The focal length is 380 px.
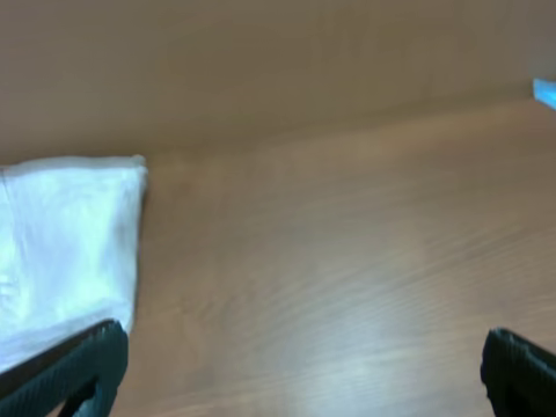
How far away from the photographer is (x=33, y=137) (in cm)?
55.2

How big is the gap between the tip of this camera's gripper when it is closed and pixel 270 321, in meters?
0.412

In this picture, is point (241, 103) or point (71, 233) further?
point (241, 103)

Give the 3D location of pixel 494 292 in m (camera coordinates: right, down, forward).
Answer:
(0.297, 0.116, 0.492)

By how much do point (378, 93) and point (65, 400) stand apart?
62.2 cm

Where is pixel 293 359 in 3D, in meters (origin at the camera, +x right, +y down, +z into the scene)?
(0.020, 0.187, 0.464)

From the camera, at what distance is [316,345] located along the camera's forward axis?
470 millimetres

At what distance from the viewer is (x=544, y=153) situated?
0.615 meters

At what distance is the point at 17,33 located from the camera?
42.6 centimetres

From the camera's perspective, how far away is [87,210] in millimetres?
516

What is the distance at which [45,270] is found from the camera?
0.488 meters

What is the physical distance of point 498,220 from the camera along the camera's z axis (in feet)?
1.804

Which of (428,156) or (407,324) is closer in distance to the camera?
(407,324)

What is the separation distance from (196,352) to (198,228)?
178 mm

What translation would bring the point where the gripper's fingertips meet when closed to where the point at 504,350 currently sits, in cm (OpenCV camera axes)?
(4.6, -0.1, -1.3)

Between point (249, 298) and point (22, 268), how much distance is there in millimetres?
287

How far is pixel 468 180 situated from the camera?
0.594 meters

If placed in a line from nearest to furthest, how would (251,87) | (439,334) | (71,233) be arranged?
1. (439,334)
2. (71,233)
3. (251,87)

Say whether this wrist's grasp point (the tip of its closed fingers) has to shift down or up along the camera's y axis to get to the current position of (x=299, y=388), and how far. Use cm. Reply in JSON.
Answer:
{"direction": "down", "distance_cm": 18.1}

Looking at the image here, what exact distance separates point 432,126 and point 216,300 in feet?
1.557

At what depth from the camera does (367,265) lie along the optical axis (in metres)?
0.524

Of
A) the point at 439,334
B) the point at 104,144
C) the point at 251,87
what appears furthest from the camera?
the point at 104,144

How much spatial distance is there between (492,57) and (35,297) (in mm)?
756

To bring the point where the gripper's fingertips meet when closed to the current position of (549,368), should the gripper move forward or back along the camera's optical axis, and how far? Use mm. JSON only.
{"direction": "back", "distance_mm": 27}

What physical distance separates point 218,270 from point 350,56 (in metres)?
0.360

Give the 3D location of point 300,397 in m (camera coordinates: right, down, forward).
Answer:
(0.027, 0.223, 0.440)
